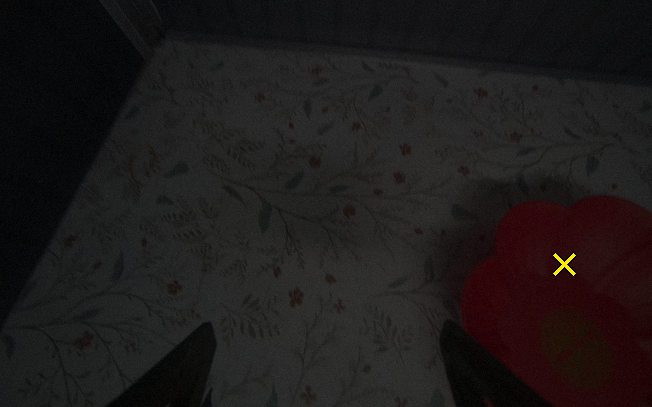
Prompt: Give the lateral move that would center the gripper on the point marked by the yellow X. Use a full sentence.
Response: The arm's lateral step to align the jaws with the point marked by the yellow X is 9.9 inches to the right.

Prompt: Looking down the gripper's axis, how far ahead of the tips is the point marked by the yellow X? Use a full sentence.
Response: Along the tool axis, the point marked by the yellow X sits beyond the tool tip by 4.8 inches.

